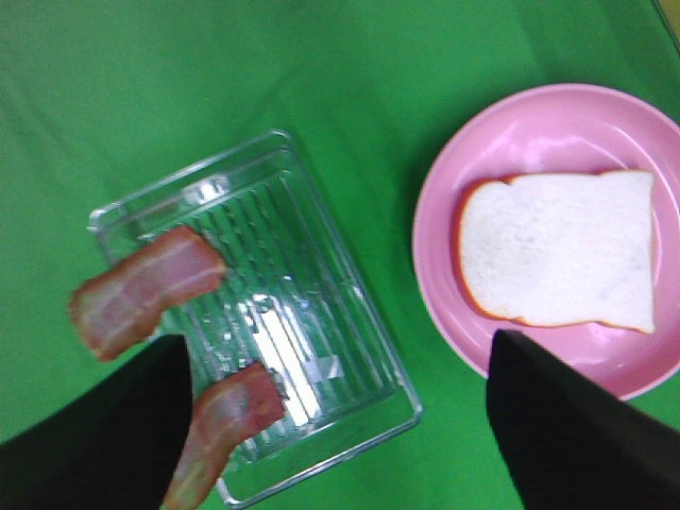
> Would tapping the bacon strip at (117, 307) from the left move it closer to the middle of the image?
yes
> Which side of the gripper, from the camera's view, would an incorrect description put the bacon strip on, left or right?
right
